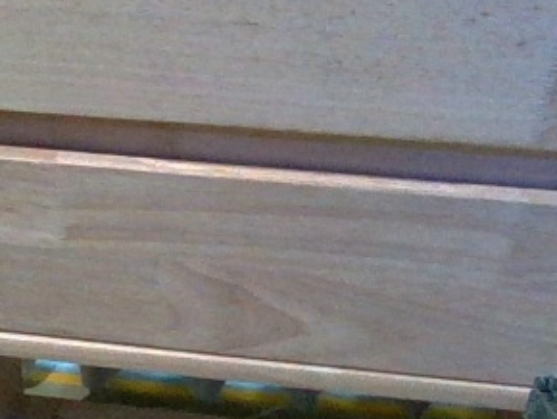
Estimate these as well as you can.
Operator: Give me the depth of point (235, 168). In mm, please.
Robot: 424 millimetres.
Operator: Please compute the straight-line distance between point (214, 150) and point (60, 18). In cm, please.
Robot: 10.7 centimetres.
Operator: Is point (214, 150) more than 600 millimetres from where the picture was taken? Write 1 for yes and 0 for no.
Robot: 0
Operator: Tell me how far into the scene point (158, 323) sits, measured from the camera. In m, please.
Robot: 0.467 metres.
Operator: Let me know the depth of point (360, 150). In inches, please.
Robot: 16.6 inches.
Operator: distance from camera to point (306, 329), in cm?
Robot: 46.9 centimetres.
